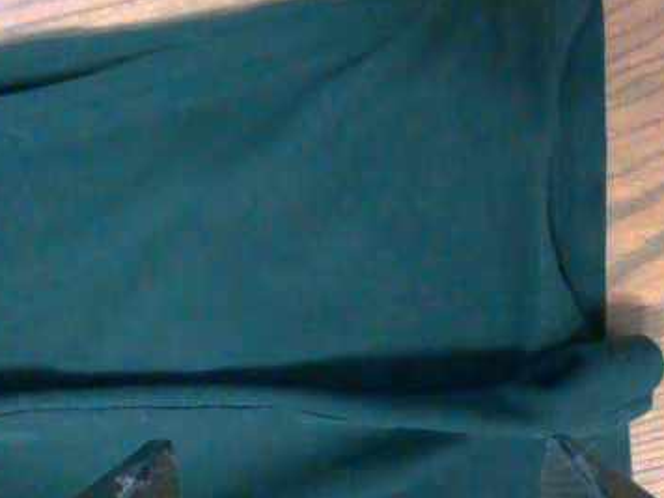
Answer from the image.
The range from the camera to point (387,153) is 27.6 centimetres.
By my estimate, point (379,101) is 27.7 centimetres from the camera.
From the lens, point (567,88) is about 26.2 centimetres away.
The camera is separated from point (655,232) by 25.5 centimetres.
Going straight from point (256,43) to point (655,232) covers 19.9 centimetres.
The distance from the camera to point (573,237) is 26.0 centimetres.
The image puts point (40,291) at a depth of 30.5 centimetres.
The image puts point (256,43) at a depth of 28.9 centimetres.
